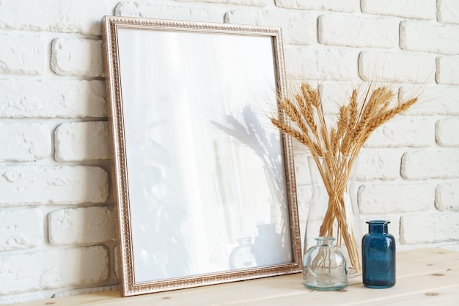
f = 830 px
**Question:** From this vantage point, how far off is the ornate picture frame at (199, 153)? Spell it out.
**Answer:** one hundred thirty-eight centimetres

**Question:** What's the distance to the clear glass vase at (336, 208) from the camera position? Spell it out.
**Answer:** one hundred thirty-eight centimetres

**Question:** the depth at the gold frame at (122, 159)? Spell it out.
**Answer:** one hundred thirty-two centimetres

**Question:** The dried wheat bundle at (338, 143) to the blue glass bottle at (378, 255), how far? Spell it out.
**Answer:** twenty-one centimetres

